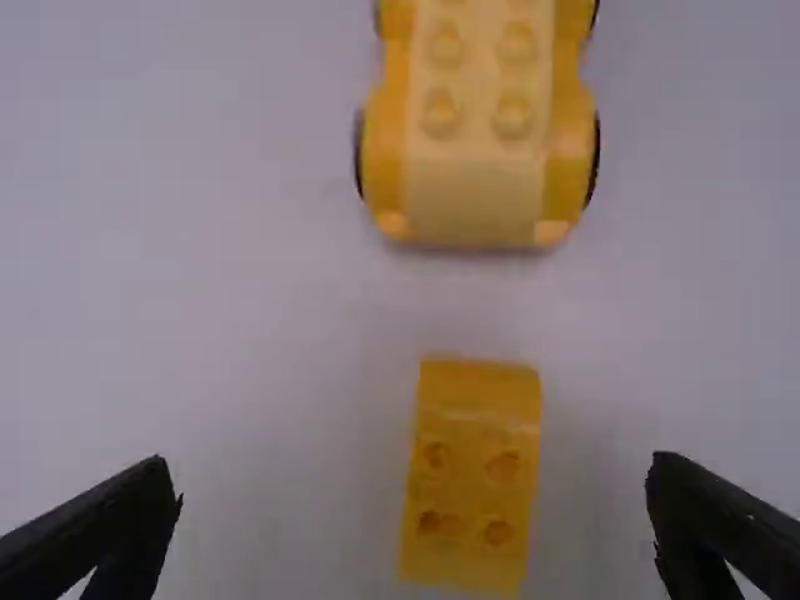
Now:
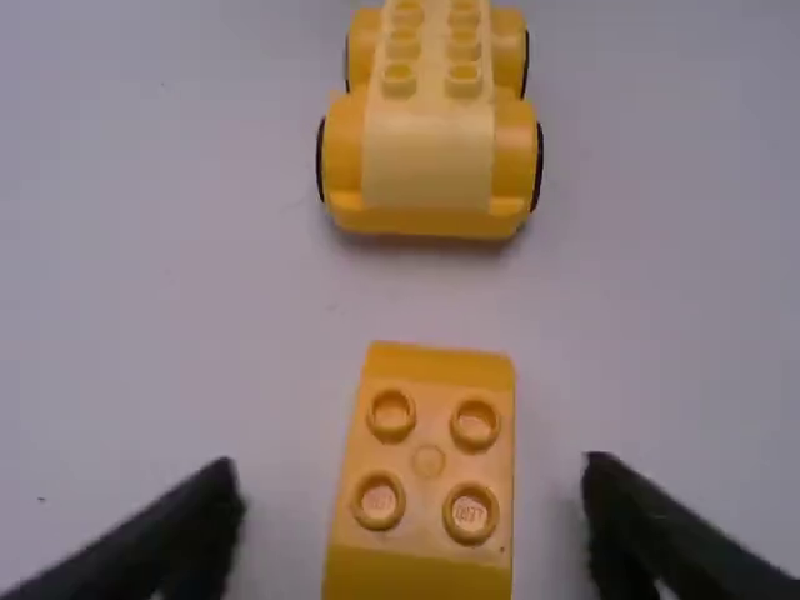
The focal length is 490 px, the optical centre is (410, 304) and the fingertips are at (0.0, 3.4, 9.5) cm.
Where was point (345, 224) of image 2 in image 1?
[387, 232]
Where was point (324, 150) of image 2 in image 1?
[363, 160]
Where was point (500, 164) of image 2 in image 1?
[550, 187]
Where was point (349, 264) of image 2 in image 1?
[391, 261]
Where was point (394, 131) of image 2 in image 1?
[437, 173]
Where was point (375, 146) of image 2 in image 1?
[418, 186]
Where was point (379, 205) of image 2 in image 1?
[423, 231]
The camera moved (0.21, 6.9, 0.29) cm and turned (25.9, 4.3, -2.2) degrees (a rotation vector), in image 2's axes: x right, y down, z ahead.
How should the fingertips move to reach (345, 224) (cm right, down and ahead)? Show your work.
Match in image 1: (387, 232)
Lens distortion: small
Corrected for the turn = (387, 232) rotated by (-25.9, -4.3, 2.2) degrees = (346, 458)
Disparity in y = 458 - 224 = 234 px
Pixels from centre = 458 - 304 = 154 px
Depth = (focal length · move down - pixels from centre · move ahead) / disparity = (490 · 6.9 - 154 · 0.29) / 234 = (3381 - 44.66) / 234 = 3336.34 / 234 = 14.3 cm
Right of the camera = (x - centre x) · depth / focal length = (345 - 410) · 14.3 / 490 = -1.9 cm
Down from the camera = (y - centre y) · depth / focal length = (224 - 304) · 14.3 / 490 = -2.3 cm
Offset = (right, down, depth) - fingertips = (-1.9, -2.3, 14.3) - (0.0, 3.4, 9.5) = (-1.9, -5.7, 4.8) cm
Between the fingers? no
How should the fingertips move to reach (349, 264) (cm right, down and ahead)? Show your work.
Match in image 1: (391, 261)
Lens distortion: small
Corrected for the turn = (391, 261) rotated by (-25.9, -4.3, 2.2) degrees = (348, 490)
Disparity in y = 490 - 264 = 226 px
Pixels from centre = 490 - 304 = 186 px
Depth = (focal length · move down - pixels from centre · move ahead) / disparity = (490 · 6.9 - 186 · 0.29) / 226 = (3381 - 53.94) / 226 = 3327.06 / 226 = 14.7 cm
Right of the camera = (x - centre x) · depth / focal length = (349 - 410) · 14.7 / 490 = -1.8 cm
Down from the camera = (y - centre y) · depth / focal length = (264 - 304) · 14.7 / 490 = -1.2 cm
Offset = (right, down, depth) - fingertips = (-1.8, -1.2, 14.7) - (0.0, 3.4, 9.5) = (-1.8, -4.6, 5.2) cm
Between the fingers? no
